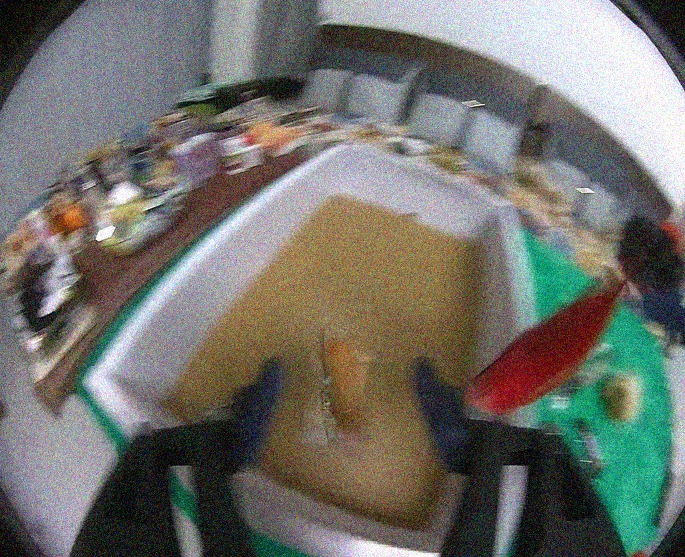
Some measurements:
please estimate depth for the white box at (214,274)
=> ~0.236 m
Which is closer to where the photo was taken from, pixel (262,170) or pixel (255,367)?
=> pixel (255,367)
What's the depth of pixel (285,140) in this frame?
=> ~0.721 m
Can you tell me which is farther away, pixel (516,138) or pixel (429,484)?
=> pixel (516,138)
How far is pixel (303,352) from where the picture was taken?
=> ~0.267 m
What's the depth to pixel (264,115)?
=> ~0.943 m
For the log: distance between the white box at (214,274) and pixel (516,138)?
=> ~1.306 m
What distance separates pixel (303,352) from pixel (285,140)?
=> ~0.724 m
